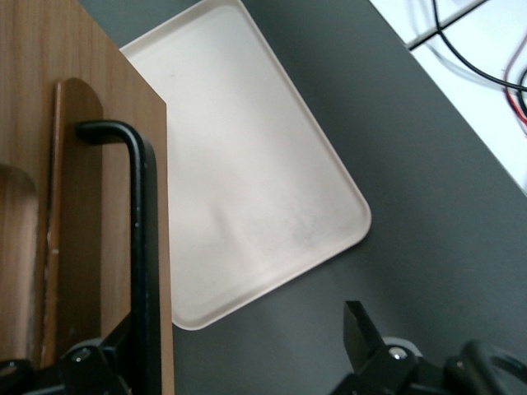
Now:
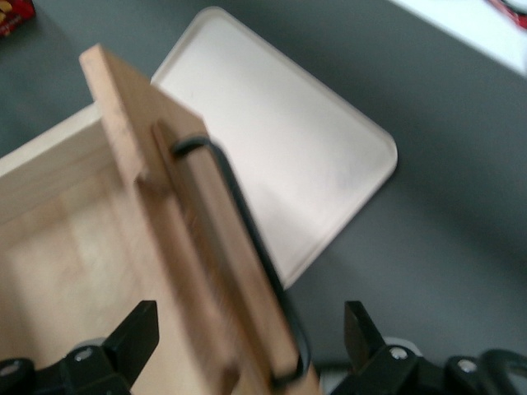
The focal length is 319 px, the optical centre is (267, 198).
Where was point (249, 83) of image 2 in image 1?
[239, 88]
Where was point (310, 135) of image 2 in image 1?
[284, 170]
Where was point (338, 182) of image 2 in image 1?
[296, 232]
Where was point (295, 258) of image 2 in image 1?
[218, 300]
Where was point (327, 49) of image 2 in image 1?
[334, 86]
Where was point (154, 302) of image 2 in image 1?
on the gripper
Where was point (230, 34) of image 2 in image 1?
[239, 29]
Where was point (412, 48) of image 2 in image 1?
[421, 120]
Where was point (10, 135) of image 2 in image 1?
out of view
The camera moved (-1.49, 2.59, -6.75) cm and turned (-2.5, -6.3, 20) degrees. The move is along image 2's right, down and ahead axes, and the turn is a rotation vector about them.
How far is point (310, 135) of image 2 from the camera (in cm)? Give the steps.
In image 1: (284, 170)
Lens distortion: small
With the camera's turn undone = (284, 170) rotated by (2.5, 6.3, -20) degrees = (306, 145)
Disparity in y = 145 - 135 = 10 px
Pixels from centre = 145 - 198 = -53 px
Depth = (focal length * move down - pixels from centre * move ahead) / disparity = (319 * 2.59 - (-53) * (-6.75)) / 10 = (826.21 - 357.75) / 10 = 468.46 / 10 = 46.8 cm
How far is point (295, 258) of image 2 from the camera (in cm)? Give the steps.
In image 1: (218, 300)
Lens distortion: small
With the camera's turn undone = (218, 300) rotated by (2.5, 6.3, -20) degrees = (288, 289)
Disparity in y = 289 - 258 = 31 px
Pixels from centre = 289 - 198 = 91 px
Depth = (focal length * move down - pixels from centre * move ahead) / disparity = (319 * 2.59 - 91 * (-6.75)) / 31 = (826.21 - (-614.25)) / 31 = 1440.46 / 31 = 46.5 cm
